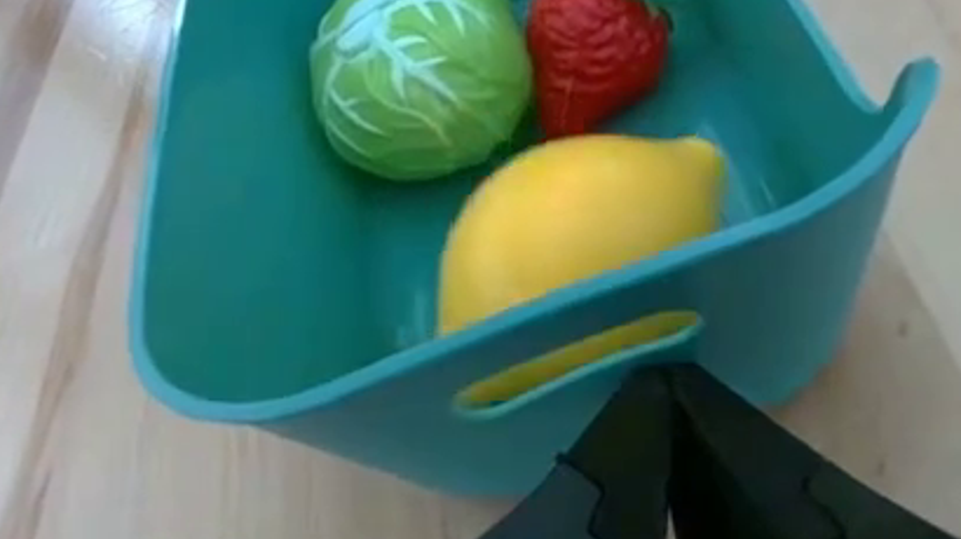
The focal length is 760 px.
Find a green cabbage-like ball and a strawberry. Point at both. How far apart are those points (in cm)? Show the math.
Green cabbage-like ball: at (420, 48), depth ≈ 15.2 cm
Strawberry: at (596, 29), depth ≈ 15.8 cm
Gap across the image ≈ 3.6 cm
Depth gap = 15.8 − 15.2 = 0.6 cm
Straight-line distance = √(gap across the image² + depth gap²) = √(3.6² + 0.6²) = 3.6 cm
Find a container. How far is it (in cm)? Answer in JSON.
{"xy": [284, 298], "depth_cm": 13.4}
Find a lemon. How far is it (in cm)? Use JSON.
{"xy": [601, 200], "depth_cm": 12.0}
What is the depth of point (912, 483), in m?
0.121
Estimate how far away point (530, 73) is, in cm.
16.3
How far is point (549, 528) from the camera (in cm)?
6.1
